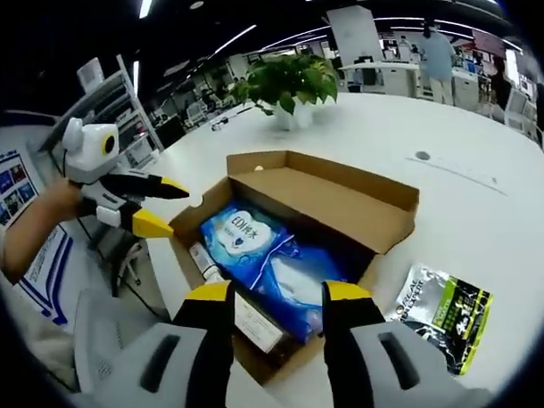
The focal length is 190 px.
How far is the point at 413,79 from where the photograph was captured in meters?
1.821

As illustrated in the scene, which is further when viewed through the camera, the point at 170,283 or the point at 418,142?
the point at 418,142

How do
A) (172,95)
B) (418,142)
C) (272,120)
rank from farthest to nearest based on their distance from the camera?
(172,95) → (272,120) → (418,142)

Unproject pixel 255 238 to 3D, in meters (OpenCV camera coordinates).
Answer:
(-0.024, 0.051, 0.275)

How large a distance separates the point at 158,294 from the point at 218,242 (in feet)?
4.772

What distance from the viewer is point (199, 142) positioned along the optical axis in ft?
3.437

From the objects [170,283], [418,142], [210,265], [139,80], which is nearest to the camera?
[210,265]

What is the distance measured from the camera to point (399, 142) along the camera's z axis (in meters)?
0.396

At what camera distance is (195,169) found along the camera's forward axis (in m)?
0.704

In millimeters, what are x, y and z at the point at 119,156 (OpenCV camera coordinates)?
(-1764, -535, 1580)

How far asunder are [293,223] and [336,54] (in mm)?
6018

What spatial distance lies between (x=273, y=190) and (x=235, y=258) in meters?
0.116

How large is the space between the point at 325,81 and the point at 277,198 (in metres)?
0.493

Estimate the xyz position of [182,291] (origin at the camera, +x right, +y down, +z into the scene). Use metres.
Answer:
(-0.165, 0.161, 0.290)

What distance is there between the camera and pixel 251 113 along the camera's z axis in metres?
1.114

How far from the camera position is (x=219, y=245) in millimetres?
302

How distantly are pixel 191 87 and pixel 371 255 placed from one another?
6.884m

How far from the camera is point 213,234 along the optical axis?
0.327m

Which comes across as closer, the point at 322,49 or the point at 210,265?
the point at 210,265

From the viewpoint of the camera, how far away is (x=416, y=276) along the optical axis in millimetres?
178

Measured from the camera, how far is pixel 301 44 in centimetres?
442.7

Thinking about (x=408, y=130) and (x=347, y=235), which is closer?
(x=347, y=235)

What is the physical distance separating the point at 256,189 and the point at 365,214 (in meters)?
0.159
